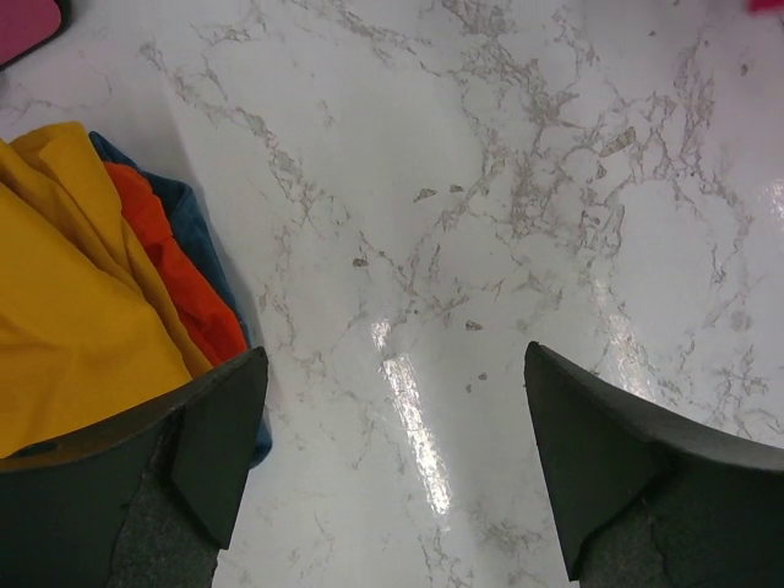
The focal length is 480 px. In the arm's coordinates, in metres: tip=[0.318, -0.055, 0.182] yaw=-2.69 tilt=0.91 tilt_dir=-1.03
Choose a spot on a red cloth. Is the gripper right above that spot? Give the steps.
Red cloth: at (211, 324)
Going straight down, the gripper lands at: (428, 331)
Offset right in the image ≈ -0.130 m
Offset up in the image ≈ 0.007 m
Image right, in the arm's axes = (cos(yaw), sin(yaw)) = (cos(-2.69), sin(-2.69)) = (-0.900, -0.436)
Image up, in the arm's axes = (-sin(yaw), cos(yaw)) = (0.436, -0.900)
Move = offset right * image right + offset up * image up = -0.130 * (-0.900, -0.436) + 0.007 * (0.436, -0.900) = (0.120, 0.050) m
Goal = tip + move = (0.318, -0.055) + (0.120, 0.050) = (0.438, -0.005) m
Distance to move = sqrt(0.120^2 + 0.050^2) = 0.130 m
Lined up (within 0.02 m)? 0.130 >= 0.02, so no
